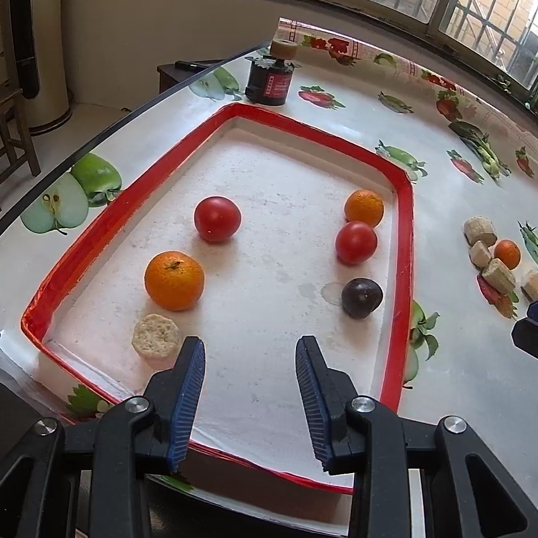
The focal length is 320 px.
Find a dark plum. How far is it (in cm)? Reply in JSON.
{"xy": [360, 298], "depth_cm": 19.4}
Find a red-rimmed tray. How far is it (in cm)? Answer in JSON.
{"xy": [405, 256], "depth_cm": 22.7}
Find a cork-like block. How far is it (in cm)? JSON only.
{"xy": [156, 337], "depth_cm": 14.8}
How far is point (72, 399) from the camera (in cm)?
13.9
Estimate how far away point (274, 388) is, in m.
0.170
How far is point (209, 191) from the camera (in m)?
0.258
